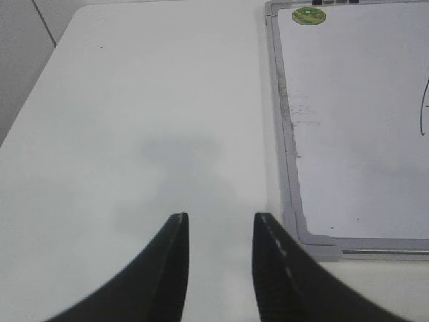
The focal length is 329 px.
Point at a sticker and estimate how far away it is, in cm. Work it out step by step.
Pixel: (308, 14)
Opposite edges: (291, 16), (326, 16)
Size in pixels = 326 - 291 = 35 px
True size ≈ 5.5 cm
Depth = focal length · true size / size in pixels = 329 · 5.5 / 35 = 51.7 cm
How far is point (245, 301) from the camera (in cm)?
29.2
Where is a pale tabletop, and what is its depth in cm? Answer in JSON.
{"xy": [135, 101], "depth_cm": 47.0}
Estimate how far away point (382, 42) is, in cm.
49.3
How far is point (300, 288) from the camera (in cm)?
7.2
